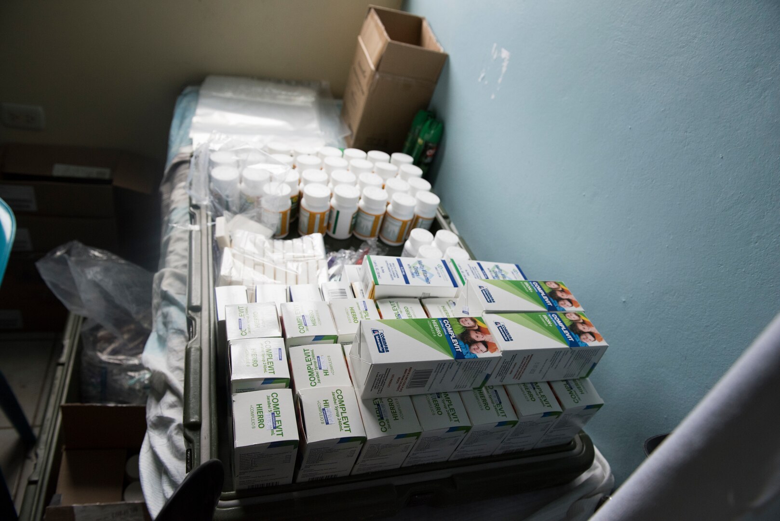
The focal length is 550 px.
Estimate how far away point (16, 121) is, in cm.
111.0
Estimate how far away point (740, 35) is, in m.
0.496
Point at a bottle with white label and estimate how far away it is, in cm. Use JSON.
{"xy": [343, 211], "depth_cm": 79.7}
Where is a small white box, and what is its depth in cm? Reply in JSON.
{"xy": [544, 347], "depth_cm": 54.7}
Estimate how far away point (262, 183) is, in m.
0.783
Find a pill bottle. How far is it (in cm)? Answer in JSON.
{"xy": [276, 208], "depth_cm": 77.6}
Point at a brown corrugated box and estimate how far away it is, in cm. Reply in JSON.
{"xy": [390, 79], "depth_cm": 99.2}
